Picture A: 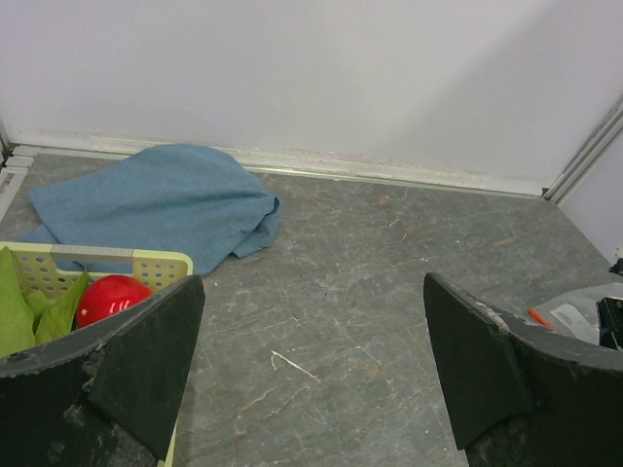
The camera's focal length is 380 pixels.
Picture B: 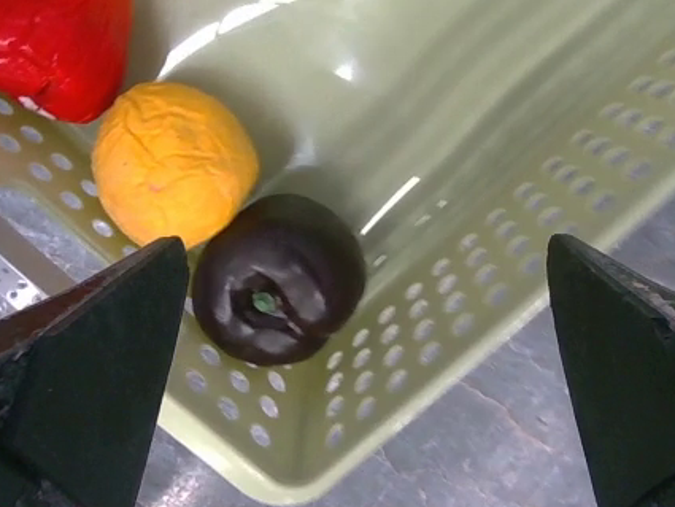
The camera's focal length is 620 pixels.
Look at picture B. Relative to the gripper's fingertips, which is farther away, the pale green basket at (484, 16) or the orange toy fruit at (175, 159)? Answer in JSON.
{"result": "pale green basket"}
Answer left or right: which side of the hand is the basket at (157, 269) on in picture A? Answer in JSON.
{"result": "left"}
